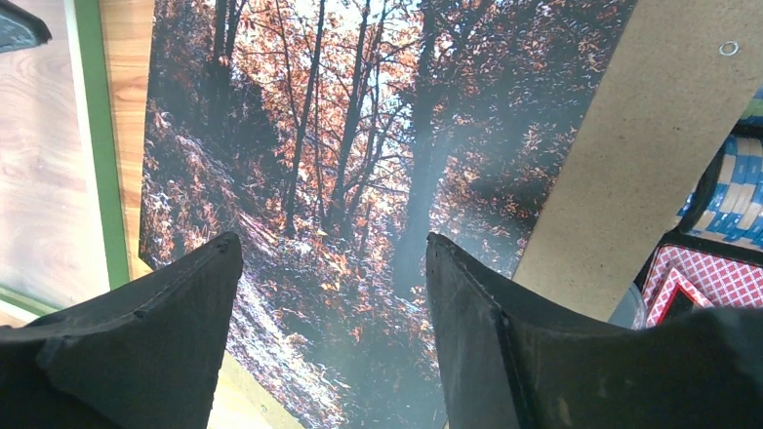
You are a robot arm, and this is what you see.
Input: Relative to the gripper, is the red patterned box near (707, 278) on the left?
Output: No.
